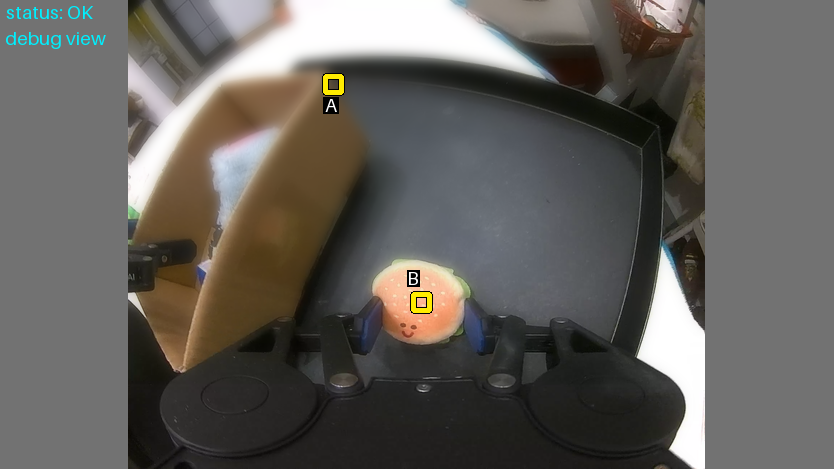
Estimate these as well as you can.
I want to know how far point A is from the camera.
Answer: 13.9 cm
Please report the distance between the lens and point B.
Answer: 13.0 cm
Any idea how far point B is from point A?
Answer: 13.7 cm
